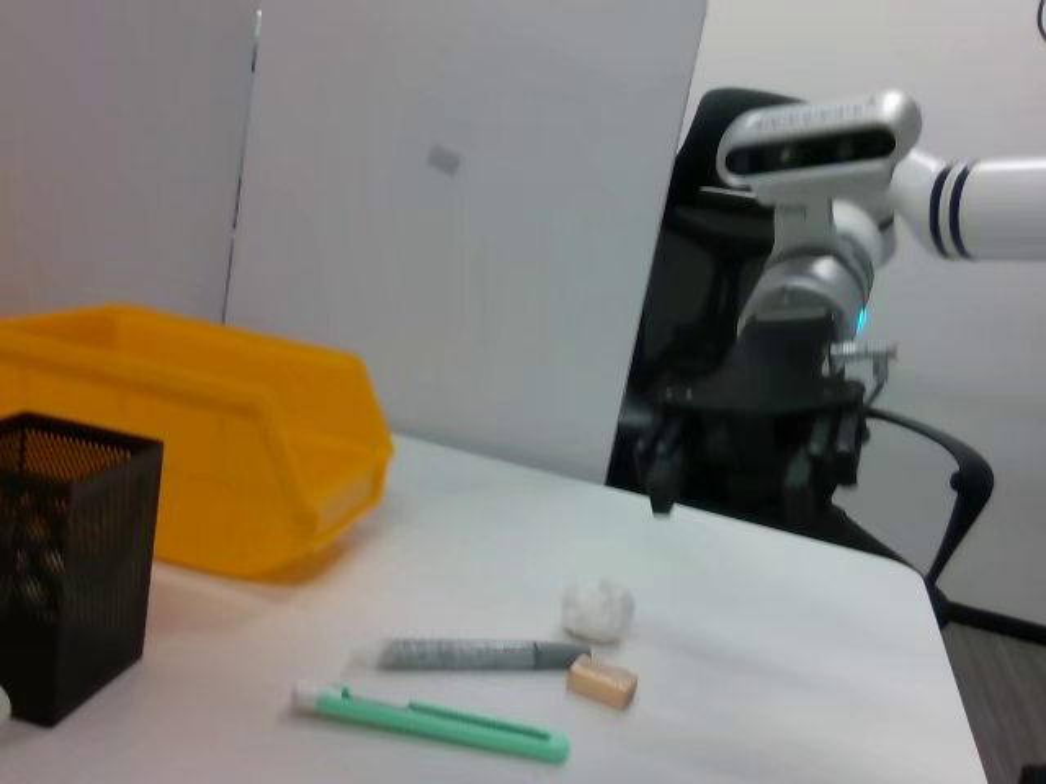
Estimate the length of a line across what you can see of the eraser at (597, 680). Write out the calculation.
Physical span: about 3.4 cm
Edge pixels: (569, 670), (633, 694)
Span in the image = sqrt((633 - 569)^2 + (694 - 670)^2) = 68 px
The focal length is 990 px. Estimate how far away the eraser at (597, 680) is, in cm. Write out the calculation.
Depth = focal length * physical span / span in the image = 990 * 3.4 / 68 = 49.5 cm
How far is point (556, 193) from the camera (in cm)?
88.5
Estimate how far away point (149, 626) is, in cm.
50.7
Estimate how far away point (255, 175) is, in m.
0.929
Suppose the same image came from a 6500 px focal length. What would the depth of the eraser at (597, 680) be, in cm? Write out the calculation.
Depth = focal length * physical span / span in the image = 6500 * 3.4 / 68 = 325.0 cm
